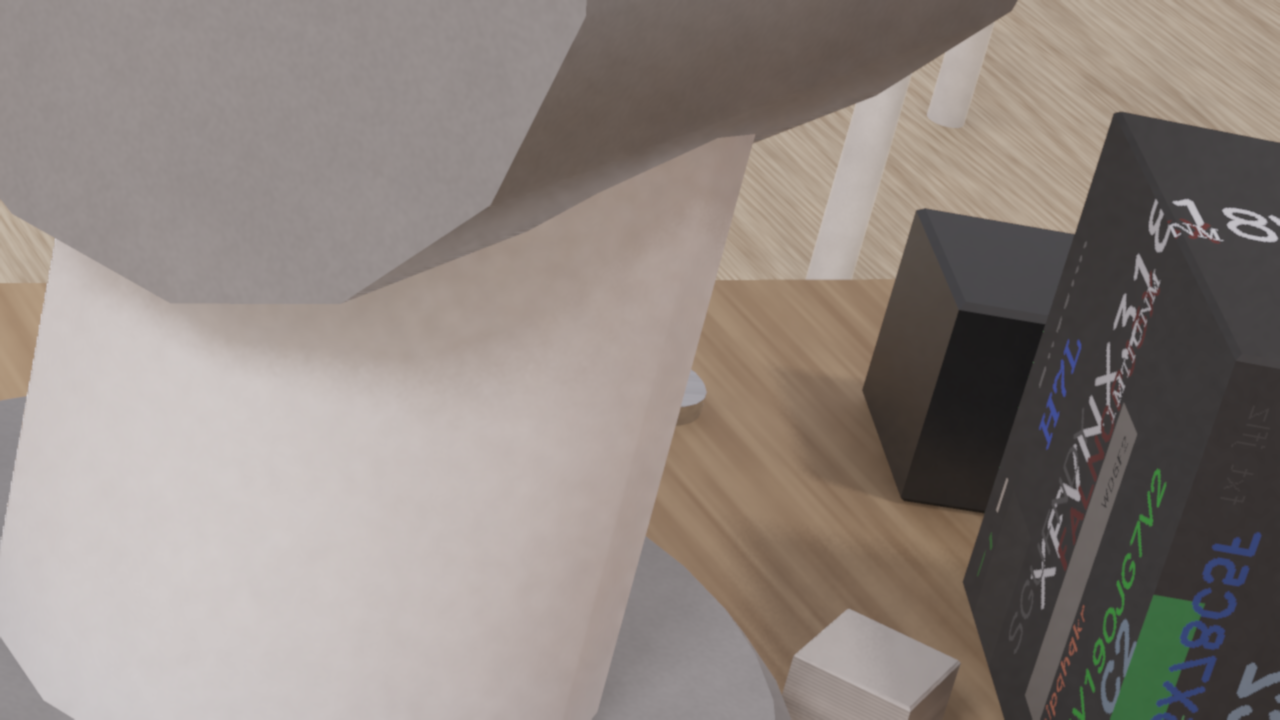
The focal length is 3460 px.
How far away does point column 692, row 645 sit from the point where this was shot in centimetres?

45.1 cm.

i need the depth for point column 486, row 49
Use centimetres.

Close to 32.5 cm.

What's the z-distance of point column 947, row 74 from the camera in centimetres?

249.5 cm, roughly.

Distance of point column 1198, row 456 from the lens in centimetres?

Point column 1198, row 456 sits about 45.7 cm away.

